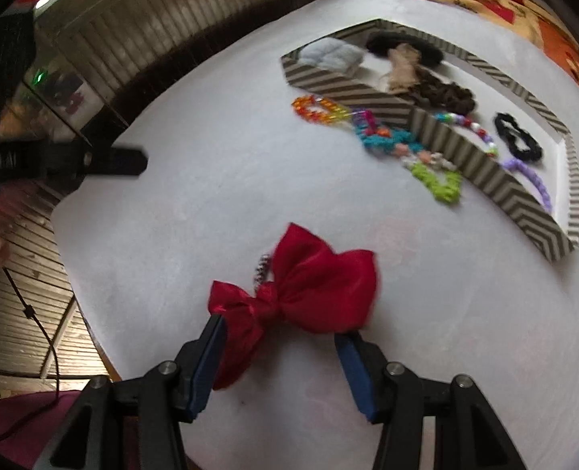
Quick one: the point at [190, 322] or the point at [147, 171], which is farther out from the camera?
the point at [147, 171]
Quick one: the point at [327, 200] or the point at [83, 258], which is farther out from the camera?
the point at [83, 258]
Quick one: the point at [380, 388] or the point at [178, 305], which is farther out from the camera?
the point at [178, 305]
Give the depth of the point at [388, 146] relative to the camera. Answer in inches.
about 6.9 inches
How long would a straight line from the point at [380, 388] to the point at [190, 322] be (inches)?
about 5.3 inches
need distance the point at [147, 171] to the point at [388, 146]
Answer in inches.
about 9.2 inches
